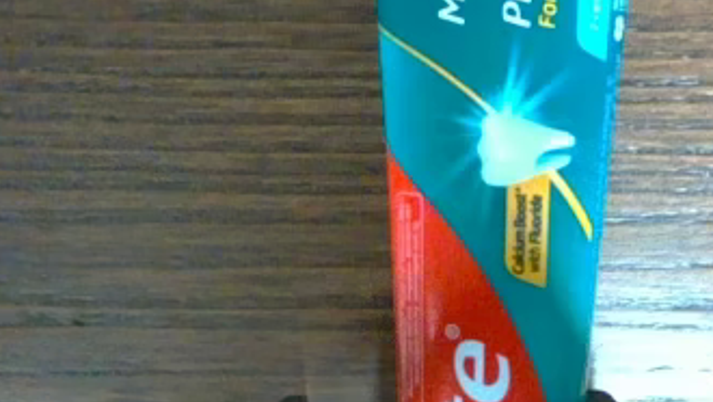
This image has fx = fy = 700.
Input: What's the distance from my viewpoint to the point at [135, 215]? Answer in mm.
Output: 98 mm.
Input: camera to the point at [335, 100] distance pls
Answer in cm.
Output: 9.2 cm.
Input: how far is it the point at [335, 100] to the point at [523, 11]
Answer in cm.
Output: 3.0 cm.
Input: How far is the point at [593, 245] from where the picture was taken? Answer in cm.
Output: 7.6 cm.
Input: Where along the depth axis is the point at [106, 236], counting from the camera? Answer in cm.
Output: 9.8 cm.
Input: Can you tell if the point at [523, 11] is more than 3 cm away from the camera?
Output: Yes.
